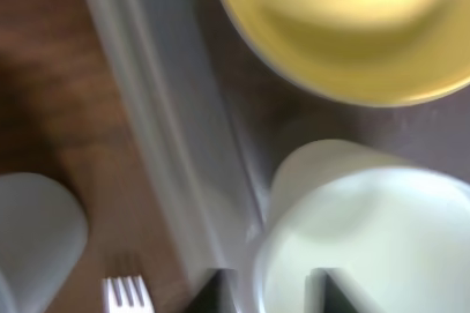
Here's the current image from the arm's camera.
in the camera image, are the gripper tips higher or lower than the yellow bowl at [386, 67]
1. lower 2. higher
1. lower
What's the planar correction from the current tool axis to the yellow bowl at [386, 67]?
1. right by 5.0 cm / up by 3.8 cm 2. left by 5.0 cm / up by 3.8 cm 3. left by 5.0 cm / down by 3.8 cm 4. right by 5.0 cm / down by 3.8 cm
1. right by 5.0 cm / up by 3.8 cm
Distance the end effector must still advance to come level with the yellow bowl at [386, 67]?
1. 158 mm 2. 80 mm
2. 80 mm
